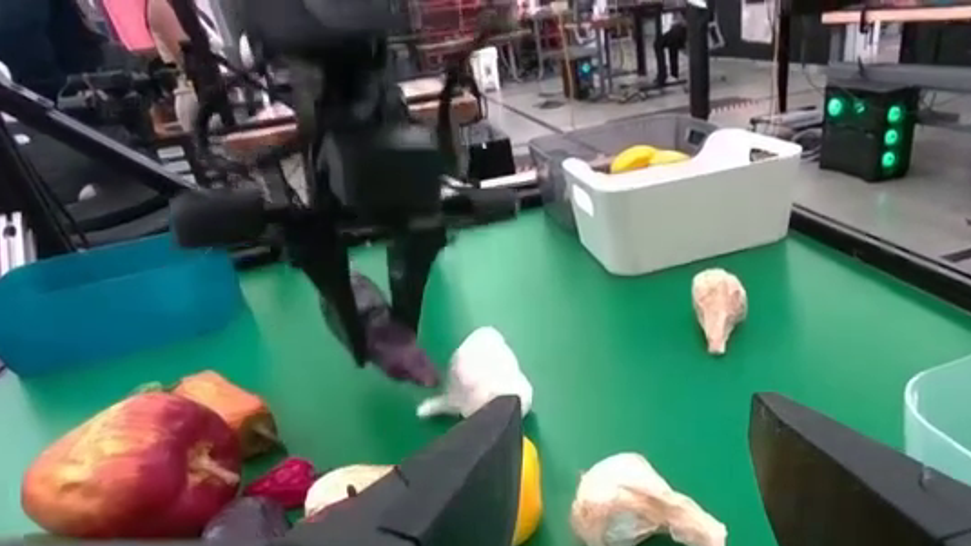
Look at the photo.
Query: If the fruit @ (x=133, y=479) moves to the left, does it get farther from the gripper?
[A] Yes [B] No
Result: A
Query: If the robot moves its gripper to the right, does the gripper move away from the dark purple toy eggplant @ (x=251, y=519)?
[A] Yes [B] No
Result: A
